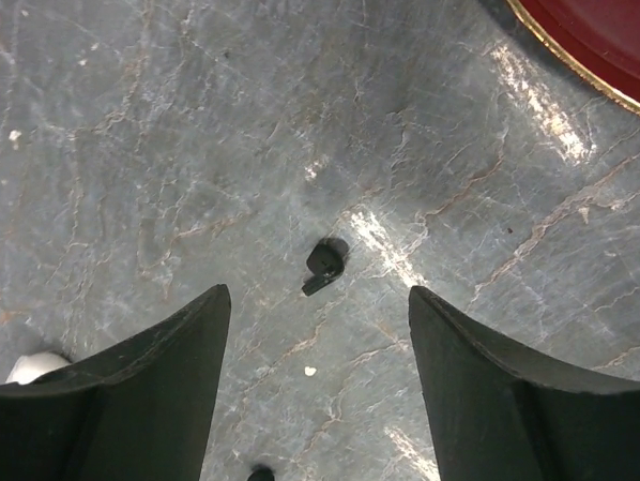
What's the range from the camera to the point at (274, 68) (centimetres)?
about 17.4 centimetres
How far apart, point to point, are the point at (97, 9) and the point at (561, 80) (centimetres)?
about 19.4 centimetres
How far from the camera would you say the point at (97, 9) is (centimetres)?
about 18.2 centimetres
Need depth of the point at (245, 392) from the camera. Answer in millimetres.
about 257 millimetres
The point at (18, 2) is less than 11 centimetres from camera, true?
no
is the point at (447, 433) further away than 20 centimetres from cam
no
